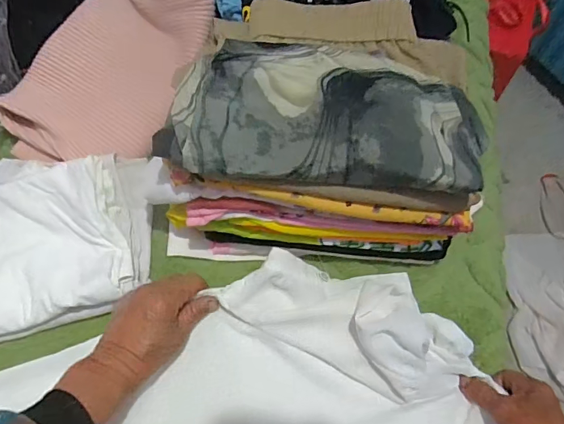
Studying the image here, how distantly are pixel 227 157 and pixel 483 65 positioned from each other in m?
0.464

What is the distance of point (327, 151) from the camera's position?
0.343 metres

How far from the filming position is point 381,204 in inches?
14.78

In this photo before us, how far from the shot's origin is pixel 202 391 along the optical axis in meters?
0.404

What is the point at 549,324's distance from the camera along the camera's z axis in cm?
84.4

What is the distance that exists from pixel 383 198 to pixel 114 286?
27.7 cm

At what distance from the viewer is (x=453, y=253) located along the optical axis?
19.47 inches

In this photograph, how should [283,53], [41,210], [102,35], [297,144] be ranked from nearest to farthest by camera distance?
1. [297,144]
2. [283,53]
3. [41,210]
4. [102,35]

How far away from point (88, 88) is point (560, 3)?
3.333 ft

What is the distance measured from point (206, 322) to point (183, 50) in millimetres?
343

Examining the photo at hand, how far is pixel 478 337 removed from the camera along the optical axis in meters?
0.466

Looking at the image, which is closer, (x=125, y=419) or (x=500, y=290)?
(x=125, y=419)

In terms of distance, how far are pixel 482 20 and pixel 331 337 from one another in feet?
1.835

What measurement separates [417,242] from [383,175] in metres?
0.125

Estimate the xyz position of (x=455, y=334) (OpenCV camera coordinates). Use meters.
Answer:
(0.173, 0.121, 0.430)

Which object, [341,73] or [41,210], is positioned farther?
[41,210]

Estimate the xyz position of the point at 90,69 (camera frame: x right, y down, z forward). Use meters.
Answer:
(-0.242, -0.180, 0.547)

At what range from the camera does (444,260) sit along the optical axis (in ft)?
1.602

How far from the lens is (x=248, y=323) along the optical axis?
41.8 cm

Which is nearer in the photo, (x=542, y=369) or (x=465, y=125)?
(x=465, y=125)

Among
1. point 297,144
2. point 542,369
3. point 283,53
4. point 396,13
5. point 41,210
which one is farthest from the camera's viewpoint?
point 542,369

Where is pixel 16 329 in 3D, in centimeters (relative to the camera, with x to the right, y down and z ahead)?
(-27.3, 12.1, 44.6)

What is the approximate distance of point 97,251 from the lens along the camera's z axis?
45.9cm
